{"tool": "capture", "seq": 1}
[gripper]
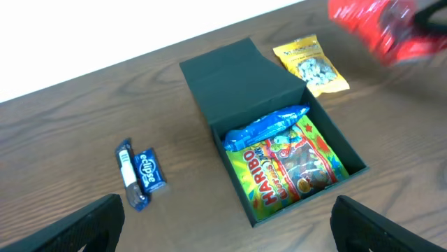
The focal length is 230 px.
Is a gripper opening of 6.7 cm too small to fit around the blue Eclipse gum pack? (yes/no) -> No
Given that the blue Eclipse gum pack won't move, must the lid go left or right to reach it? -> left
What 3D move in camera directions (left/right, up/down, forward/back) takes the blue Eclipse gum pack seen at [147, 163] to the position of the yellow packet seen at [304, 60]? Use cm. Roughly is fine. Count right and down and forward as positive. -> [34, -22, 8]
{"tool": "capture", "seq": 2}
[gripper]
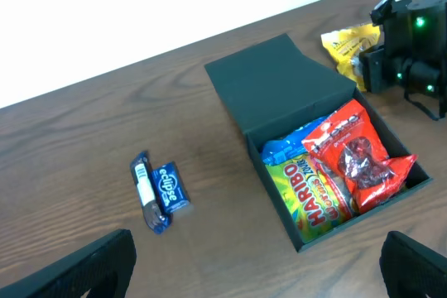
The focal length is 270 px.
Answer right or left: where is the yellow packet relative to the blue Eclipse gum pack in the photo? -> right
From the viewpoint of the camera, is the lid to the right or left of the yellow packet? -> left
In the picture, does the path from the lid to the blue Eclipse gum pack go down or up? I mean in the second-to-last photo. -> down
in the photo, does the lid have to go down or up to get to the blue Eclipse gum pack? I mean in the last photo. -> down
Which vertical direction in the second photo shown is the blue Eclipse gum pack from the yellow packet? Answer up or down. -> down
